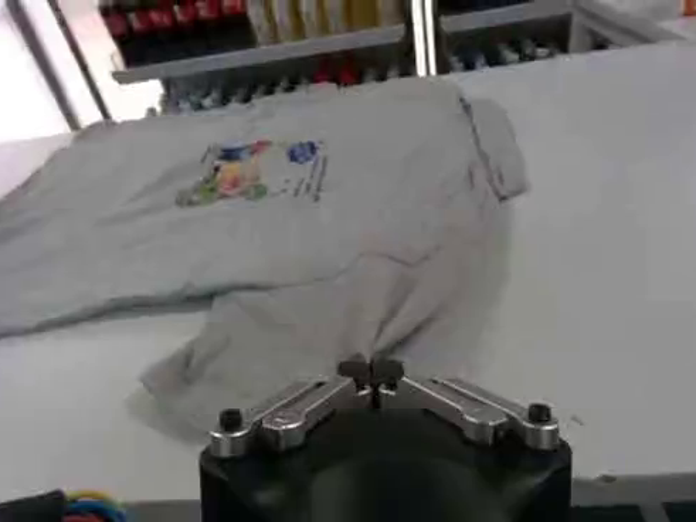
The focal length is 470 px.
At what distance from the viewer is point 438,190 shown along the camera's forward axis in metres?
0.410

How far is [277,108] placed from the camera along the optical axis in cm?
65.6

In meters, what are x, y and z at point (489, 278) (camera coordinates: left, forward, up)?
(-0.095, 0.312, -0.012)

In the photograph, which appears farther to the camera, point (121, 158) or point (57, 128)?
point (57, 128)

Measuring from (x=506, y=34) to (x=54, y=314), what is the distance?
59.56 inches

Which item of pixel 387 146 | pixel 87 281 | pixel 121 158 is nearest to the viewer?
pixel 87 281

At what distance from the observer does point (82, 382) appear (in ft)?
0.985

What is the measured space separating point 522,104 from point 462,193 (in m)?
0.211

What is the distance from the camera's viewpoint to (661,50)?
0.615 m

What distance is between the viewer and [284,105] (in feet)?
2.172

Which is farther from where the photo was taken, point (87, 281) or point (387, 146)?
point (387, 146)

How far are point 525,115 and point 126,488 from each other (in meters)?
0.495

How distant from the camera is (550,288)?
0.295 metres

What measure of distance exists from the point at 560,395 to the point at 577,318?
5.8 centimetres

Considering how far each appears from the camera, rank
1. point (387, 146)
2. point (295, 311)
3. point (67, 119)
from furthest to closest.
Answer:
point (67, 119), point (387, 146), point (295, 311)

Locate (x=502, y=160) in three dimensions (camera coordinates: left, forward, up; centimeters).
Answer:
(-14.4, 43.6, 9.3)

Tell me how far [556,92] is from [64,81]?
2237 mm

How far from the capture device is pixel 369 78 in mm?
1422

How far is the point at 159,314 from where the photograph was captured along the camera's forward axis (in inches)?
13.57

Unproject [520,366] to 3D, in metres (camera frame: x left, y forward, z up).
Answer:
(-0.094, 0.251, -0.057)

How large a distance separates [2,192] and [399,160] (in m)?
0.493

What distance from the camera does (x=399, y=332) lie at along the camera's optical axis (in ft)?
0.934
